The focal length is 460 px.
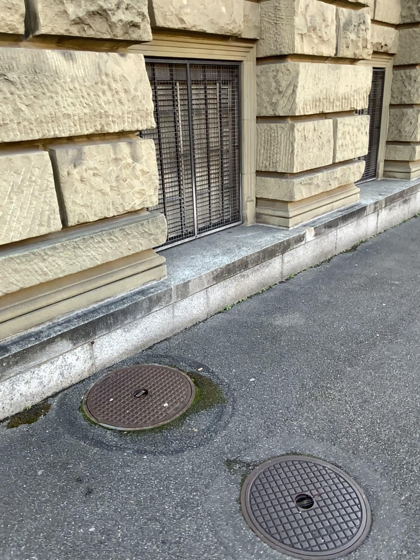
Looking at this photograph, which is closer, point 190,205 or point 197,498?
point 197,498

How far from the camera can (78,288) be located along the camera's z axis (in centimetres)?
291

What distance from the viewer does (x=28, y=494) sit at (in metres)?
2.02

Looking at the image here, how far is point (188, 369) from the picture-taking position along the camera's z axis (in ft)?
9.74

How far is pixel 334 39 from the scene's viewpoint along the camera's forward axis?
4.51 metres

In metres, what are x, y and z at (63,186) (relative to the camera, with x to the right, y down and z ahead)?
(-0.83, -0.50, 2.65)

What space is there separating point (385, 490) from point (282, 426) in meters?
0.58

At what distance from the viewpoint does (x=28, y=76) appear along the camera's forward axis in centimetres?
237

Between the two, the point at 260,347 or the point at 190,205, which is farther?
the point at 190,205

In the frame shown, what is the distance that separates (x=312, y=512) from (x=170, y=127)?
3.12 m

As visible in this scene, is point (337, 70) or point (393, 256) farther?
point (393, 256)

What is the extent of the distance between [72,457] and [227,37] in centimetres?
350

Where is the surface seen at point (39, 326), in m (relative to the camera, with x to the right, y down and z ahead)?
(-1.00, 0.31, 2.73)

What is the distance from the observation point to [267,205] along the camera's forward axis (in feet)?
15.2

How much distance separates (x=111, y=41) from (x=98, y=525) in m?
2.53

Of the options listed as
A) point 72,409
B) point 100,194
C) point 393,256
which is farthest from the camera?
point 393,256

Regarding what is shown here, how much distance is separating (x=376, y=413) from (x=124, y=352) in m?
1.62

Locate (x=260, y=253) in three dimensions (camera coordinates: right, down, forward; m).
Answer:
(0.46, -0.18, 4.12)

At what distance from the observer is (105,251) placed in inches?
114

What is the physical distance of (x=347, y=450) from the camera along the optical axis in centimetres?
227

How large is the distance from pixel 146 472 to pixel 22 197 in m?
1.53

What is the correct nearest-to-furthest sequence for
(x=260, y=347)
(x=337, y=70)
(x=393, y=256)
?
(x=260, y=347) < (x=337, y=70) < (x=393, y=256)

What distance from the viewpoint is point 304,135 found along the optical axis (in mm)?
4516
